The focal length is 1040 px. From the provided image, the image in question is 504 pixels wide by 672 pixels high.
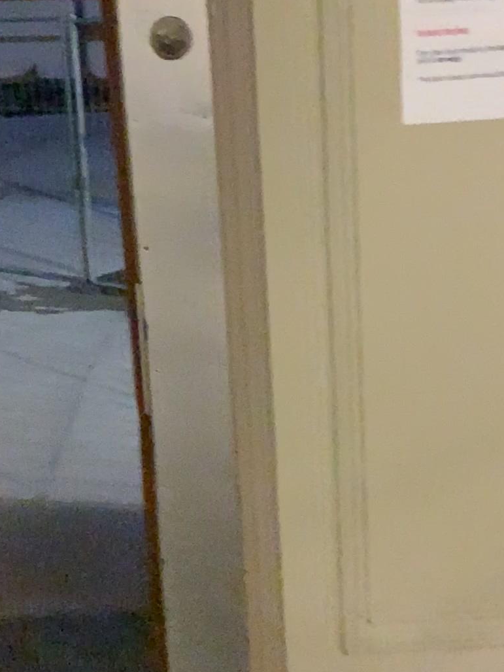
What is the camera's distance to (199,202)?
5.26 ft

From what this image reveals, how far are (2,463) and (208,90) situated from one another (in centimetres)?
279

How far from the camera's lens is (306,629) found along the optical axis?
1818mm

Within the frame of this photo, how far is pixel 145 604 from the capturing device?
281cm

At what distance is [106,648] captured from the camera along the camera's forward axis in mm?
2664

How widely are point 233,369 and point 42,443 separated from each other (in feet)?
8.94

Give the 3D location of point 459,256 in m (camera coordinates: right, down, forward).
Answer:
(0.33, -0.13, 1.63)

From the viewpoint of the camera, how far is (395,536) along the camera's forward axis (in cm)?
177

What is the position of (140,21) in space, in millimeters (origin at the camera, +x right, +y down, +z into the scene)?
(-166, -466, 1538)

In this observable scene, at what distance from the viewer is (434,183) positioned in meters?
1.60

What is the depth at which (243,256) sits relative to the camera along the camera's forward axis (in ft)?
5.35

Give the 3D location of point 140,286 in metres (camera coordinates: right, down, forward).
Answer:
(-0.18, -0.08, 1.66)

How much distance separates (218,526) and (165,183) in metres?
0.58

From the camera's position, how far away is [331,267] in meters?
1.64

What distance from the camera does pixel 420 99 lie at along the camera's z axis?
157cm
